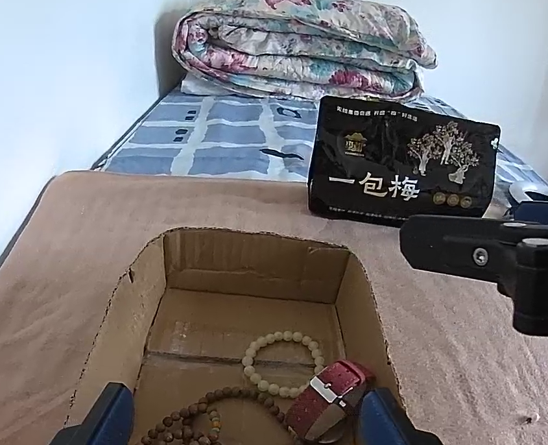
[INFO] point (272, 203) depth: 507 millimeters
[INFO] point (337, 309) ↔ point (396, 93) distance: 949 millimeters
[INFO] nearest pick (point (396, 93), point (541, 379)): Point (541, 379)
